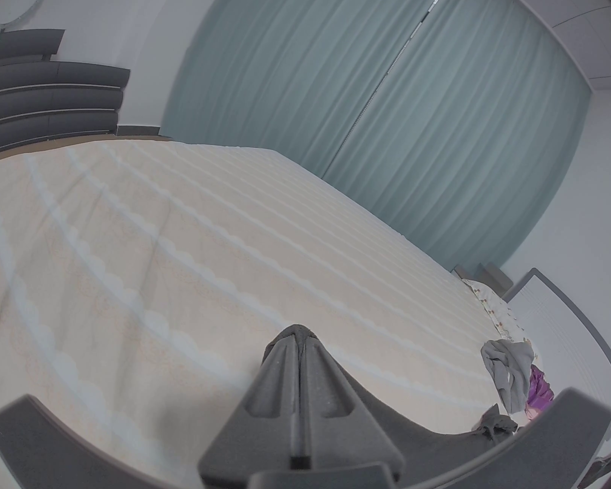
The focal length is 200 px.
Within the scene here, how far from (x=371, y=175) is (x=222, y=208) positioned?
1.20 meters

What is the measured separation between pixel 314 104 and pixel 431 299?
4.328ft

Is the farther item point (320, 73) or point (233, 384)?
point (320, 73)

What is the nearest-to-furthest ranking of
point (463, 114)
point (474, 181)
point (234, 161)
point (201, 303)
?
point (201, 303) → point (234, 161) → point (463, 114) → point (474, 181)

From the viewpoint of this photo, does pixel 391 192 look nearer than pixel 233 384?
No

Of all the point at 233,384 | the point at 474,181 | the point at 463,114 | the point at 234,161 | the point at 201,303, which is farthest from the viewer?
the point at 474,181

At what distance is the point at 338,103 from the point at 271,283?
4.409 ft

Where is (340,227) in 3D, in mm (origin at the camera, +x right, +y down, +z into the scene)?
(100, -47, 549)

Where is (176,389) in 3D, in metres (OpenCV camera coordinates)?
(-0.088, 0.101, 0.100)

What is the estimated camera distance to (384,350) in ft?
0.79

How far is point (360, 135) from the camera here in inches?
46.26

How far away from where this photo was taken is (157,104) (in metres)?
1.28

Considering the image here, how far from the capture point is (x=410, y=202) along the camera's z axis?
127.8cm

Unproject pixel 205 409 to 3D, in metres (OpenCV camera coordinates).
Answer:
(-0.068, 0.114, 0.100)

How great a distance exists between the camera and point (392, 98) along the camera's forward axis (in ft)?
3.35

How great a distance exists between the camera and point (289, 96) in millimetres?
1157

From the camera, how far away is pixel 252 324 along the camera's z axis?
0.583 feet

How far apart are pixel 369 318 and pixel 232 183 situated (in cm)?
38.0

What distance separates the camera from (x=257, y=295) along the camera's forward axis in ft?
0.68

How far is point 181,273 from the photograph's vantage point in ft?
0.57

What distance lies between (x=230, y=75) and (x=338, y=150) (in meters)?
1.05

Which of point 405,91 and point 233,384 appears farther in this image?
point 405,91

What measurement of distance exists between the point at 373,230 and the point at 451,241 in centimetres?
104.1
